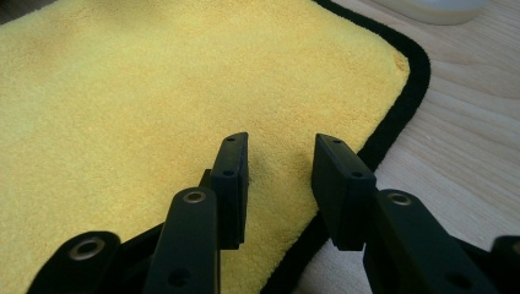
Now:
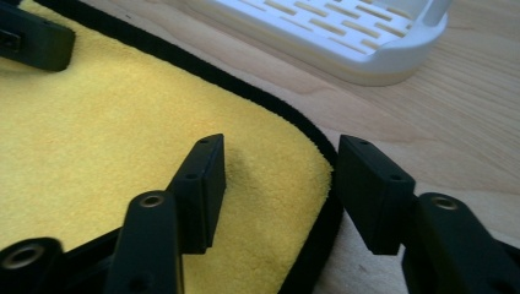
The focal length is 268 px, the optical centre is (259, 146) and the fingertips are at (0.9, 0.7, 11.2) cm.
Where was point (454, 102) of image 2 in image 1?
[507, 41]
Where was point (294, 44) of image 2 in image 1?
out of view
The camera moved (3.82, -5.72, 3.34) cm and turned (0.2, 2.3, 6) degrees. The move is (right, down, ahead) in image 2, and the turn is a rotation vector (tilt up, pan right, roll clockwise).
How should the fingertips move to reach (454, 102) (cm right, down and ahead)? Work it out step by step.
Same point in image 1: (507, 41)
Lens distortion: small
Without the rotation = (507, 41) rotated by (-0.2, -2.3, -6) degrees = (476, 22)
Shift in y = 22 - 102 = -80 px
Pixels from centre = 22 - 146 = -124 px
Depth = (focal length · move down - pixels from centre · move ahead) / shift = (268 · (-5.72) - (-124) · 3.34) / (-80) = (-1532.96 - (-414.16)) / (-80) = -1118.8 / (-80) = 14.0 cm
Right of the camera ≈ 10.3 cm
Down from the camera ≈ -2.4 cm
Offset = (right, down, depth) - fingertips = (10.3, -2.4, 14.0) - (0.9, 0.7, 11.2) = (9.4, -3.1, 2.8) cm
Would the fingertips close on that exact spot? no
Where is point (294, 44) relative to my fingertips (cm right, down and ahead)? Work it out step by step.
Same point in image 1: out of view, so can't triangulate
Depth ≈ 14.7 cm
Right of the camera = (x - centre x) · depth / focal length = (294 - 259) · 14.7 / 268 = 1.9 cm
Down from the camera = (y - centre y) · depth / focal length = (44 - 146) · 14.7 / 268 = -5.6 cm
Offset = (right, down, depth) - fingertips = (1.9, -5.6, 14.7) - (0.9, 0.7, 11.2) = (1.0, -6.3, 3.5) cm
Would the fingertips close on that exact spot? no
